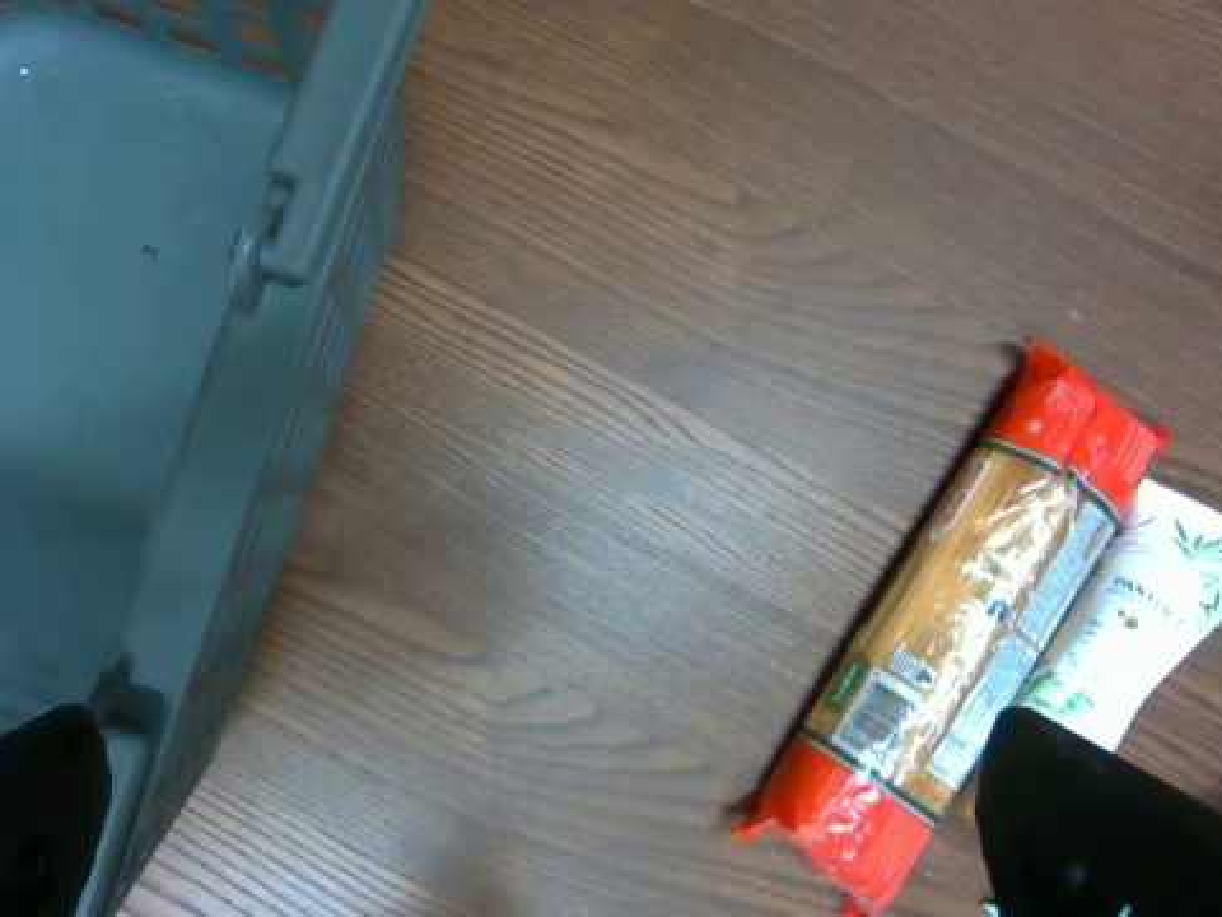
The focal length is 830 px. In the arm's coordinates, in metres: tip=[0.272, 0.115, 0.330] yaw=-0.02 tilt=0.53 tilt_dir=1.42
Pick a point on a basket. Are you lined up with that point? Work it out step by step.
Basket: at (54, 194)
Spot straight below the gripper: (477, 572)
Gap right in the image ~ -0.218 m
Gap up in the image ~ 0.189 m
Image right, in the arm's axes = (cos(yaw), sin(yaw)) = (cos(-0.02), sin(-0.02)) = (1.000, -0.020)
Image up, in the arm's axes = (-sin(yaw), cos(yaw)) = (0.020, 1.000)
Move = gap right * image right + gap up * image up = -0.218 * (1.000, -0.020) + 0.189 * (0.020, 1.000) = (-0.214, 0.193) m
Goal = tip + move = (0.272, 0.115) + (-0.214, 0.193) = (0.058, 0.308) m
Distance to move = sqrt((-0.214)**2 + 0.193**2) = 0.288 m
Lined up (within 0.02 m)? 0.288 >= 0.02, so no
